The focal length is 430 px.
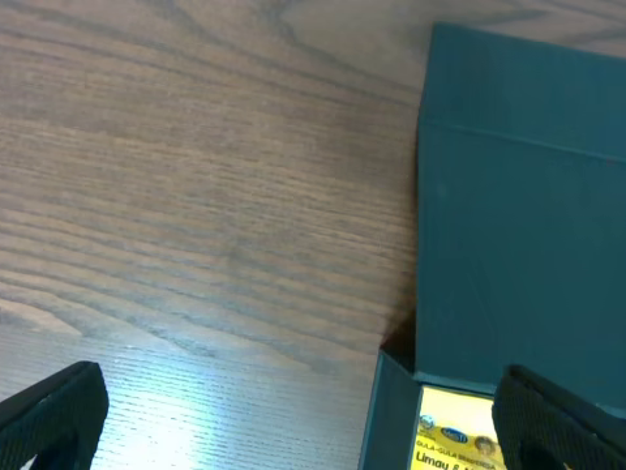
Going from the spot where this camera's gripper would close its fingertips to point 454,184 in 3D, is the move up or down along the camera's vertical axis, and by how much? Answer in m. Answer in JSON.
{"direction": "up", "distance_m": 0.067}

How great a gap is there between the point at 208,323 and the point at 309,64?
0.200 m

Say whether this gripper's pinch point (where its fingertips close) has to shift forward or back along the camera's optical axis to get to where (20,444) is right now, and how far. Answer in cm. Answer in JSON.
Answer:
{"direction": "back", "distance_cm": 2.8}

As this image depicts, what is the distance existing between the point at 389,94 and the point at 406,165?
54mm

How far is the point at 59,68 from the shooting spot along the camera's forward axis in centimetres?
29.9

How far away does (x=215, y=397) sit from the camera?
11.42 inches

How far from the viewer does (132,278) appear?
29.2 cm

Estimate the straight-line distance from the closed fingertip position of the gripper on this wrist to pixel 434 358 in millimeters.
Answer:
147

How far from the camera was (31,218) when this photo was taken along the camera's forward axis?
0.291 metres

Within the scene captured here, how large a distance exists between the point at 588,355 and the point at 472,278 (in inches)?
2.87

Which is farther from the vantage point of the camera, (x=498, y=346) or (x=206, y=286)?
(x=206, y=286)

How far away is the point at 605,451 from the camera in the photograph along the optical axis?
63mm

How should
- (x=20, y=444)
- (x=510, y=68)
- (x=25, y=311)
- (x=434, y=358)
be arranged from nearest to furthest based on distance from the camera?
1. (x=20, y=444)
2. (x=434, y=358)
3. (x=25, y=311)
4. (x=510, y=68)

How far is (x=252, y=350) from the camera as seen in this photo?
294mm

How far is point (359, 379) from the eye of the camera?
0.974 ft

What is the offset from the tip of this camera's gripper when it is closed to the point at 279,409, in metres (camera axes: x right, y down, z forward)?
(-0.019, 0.087, 0.197)

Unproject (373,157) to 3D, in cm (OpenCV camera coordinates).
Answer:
(4.3, -5.6, 30.8)

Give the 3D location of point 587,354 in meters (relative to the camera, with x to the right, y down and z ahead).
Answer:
(0.151, 0.066, 0.237)

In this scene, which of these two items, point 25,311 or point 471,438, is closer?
point 471,438

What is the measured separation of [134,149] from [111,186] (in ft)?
0.102

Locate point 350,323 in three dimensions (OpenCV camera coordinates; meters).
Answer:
(0.026, 0.062, 0.299)

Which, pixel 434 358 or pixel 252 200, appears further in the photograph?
pixel 252 200

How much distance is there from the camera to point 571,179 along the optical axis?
0.304m

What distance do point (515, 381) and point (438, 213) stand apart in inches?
7.55

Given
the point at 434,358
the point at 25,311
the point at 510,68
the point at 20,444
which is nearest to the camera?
the point at 20,444

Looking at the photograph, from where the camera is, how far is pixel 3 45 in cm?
29.8

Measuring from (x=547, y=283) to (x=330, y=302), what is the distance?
13.6cm
